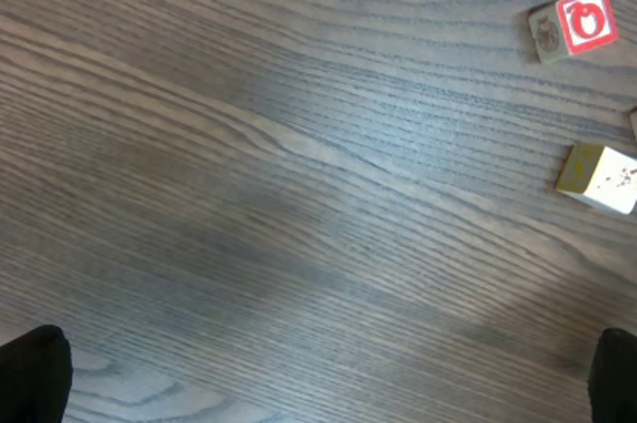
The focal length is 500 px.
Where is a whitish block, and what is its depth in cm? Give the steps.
Position in the image: (602, 177)
Edges: (591, 204), (614, 150)
Size in the image = √((614 − 591)² + (204 − 150)²) = 59 px
Real size ≈ 3.2 cm
Depth = focal length × real size ÷ size in the image = 500 × 3.2 ÷ 59 = 27.1 cm
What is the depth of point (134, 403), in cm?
28.8
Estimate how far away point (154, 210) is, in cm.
28.0
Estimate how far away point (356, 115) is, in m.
0.287
